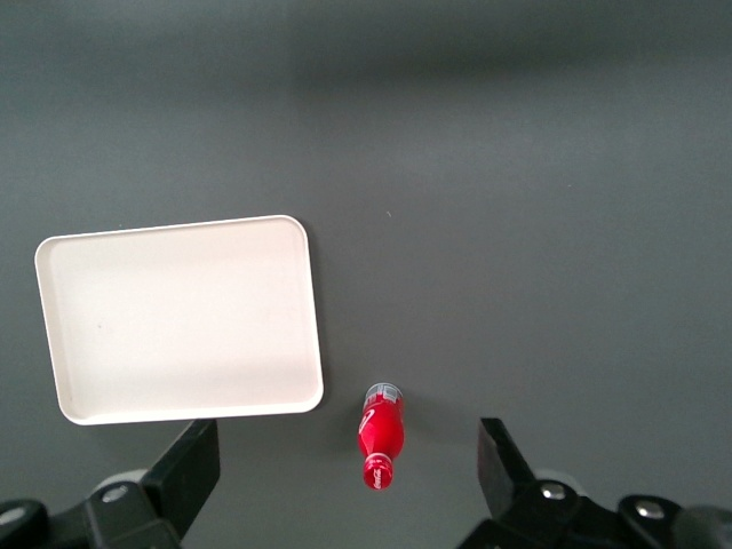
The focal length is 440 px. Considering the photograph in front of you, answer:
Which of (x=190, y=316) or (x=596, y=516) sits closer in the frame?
(x=596, y=516)

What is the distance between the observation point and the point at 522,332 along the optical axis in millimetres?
587

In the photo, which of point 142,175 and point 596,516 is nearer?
point 596,516

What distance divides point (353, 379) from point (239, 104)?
0.396 m

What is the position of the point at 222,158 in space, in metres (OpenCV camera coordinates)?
(-0.197, -0.155, 0.582)

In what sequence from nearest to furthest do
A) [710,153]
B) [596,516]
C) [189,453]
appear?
[596,516]
[189,453]
[710,153]

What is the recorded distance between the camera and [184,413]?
2.026ft

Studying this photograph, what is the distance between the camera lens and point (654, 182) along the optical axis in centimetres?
56.1

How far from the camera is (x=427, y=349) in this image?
23.40 inches

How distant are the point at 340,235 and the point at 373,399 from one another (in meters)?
0.217

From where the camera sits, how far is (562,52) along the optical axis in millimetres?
551

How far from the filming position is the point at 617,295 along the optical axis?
57.7 centimetres

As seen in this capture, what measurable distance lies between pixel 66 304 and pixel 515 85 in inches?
26.55

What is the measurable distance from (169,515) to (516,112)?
576 millimetres

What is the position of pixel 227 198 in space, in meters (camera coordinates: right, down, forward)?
(-0.192, -0.102, 0.587)

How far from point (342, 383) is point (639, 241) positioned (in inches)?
17.13

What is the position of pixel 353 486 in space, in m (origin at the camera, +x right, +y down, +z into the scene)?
(-0.024, 0.298, 0.617)

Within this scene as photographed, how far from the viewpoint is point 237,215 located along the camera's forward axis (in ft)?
1.931

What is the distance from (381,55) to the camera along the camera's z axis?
56.1 cm

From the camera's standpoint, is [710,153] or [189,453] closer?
[189,453]

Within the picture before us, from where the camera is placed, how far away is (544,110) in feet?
1.833

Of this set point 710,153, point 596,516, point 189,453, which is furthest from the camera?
point 710,153

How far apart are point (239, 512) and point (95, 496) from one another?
2.037 ft
